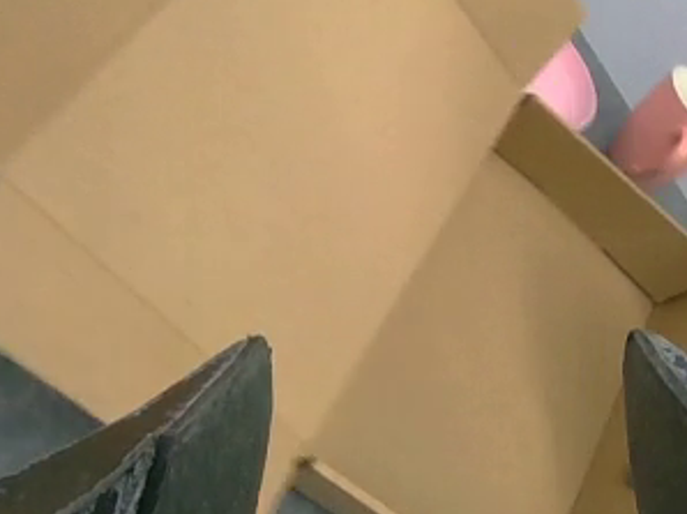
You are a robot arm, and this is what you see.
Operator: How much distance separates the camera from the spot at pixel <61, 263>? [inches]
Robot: 14in
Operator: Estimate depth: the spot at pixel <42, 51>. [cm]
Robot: 35cm
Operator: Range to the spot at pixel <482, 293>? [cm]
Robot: 56cm
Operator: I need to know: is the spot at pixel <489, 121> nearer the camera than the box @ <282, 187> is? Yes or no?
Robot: no
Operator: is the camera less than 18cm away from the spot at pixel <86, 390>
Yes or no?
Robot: no
